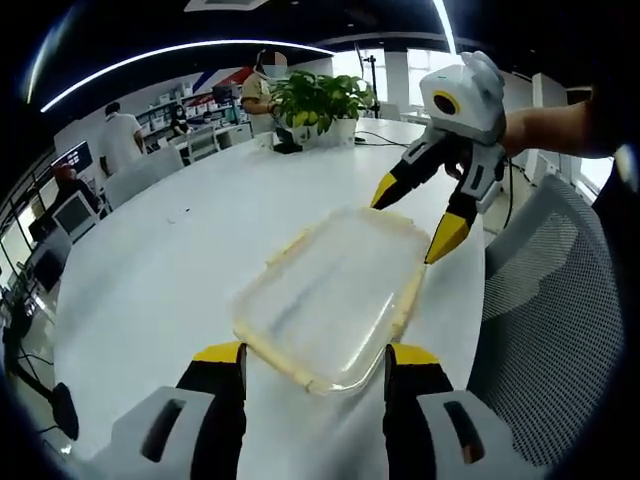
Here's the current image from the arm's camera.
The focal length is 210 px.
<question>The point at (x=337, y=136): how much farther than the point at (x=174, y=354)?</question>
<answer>53.2 cm.</answer>
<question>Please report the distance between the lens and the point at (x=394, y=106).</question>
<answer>256.3 cm.</answer>
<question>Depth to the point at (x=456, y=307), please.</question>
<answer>19.4 cm.</answer>
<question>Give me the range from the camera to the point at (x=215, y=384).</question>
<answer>6.3 cm.</answer>
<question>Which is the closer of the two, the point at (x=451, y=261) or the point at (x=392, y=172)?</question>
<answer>The point at (x=392, y=172).</answer>
